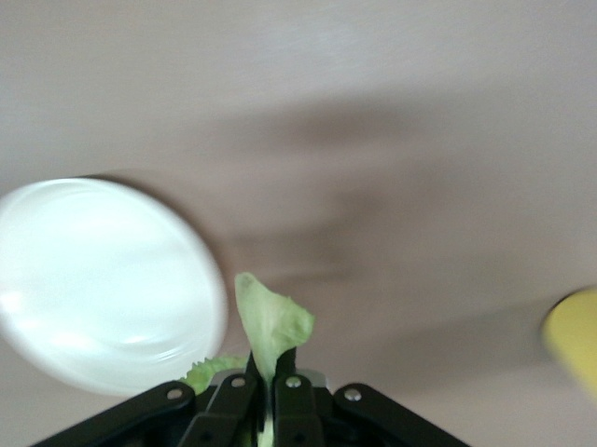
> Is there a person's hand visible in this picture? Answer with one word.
No
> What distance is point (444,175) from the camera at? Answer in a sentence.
Point (444,175) appears at a camera distance of 0.254 metres.
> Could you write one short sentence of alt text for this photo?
A black gripper holds a pale green leaf above a light surface, with a round white dish on the left and a yellow object on the right.
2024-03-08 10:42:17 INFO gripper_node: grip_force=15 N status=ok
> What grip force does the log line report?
The log line reports a grip force of 15 N.
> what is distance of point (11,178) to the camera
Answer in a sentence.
Measured from the camera, point (11,178) is 0.286 metres away.
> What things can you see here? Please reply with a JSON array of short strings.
["black gripper", "green leaf", "round white dish", "yellow object", "pale tabletop"]
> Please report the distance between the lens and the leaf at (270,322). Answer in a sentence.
The camera sees the leaf at (270,322) at a depth of 0.138 metres.
